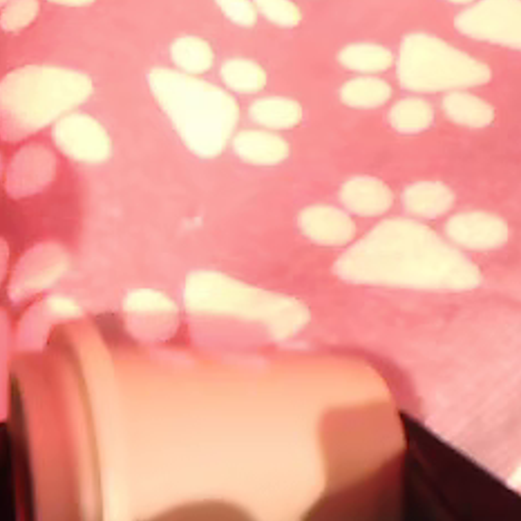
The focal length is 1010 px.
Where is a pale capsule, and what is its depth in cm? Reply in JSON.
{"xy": [206, 486], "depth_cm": 10.3}
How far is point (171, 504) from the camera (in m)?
0.10
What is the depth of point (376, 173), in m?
0.20
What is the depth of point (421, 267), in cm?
18.9
